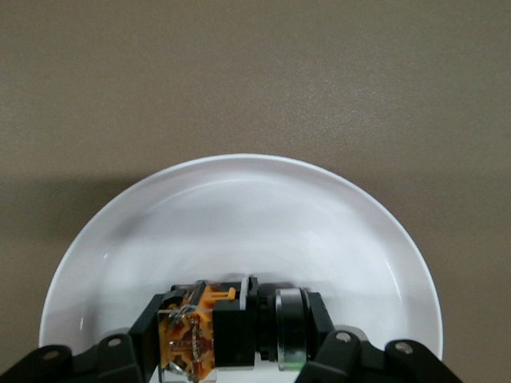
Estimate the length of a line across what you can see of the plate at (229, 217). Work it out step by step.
Real size ≈ 15.9 cm
Edge pixels: (66, 252), (421, 256)
Size in pixels = √((421 - 66)² + (256 - 252)²) = 355 px
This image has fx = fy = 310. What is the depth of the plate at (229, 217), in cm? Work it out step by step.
Depth = focal length · real size / size in pixels = 310 · 15.9 / 355 = 13.9 cm
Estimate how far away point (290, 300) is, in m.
0.135
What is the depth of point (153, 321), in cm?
12.9
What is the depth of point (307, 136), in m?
0.150
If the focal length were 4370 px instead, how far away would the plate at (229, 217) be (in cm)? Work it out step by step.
Depth = focal length · real size / size in pixels = 4370 · 15.9 / 355 = 195.7 cm
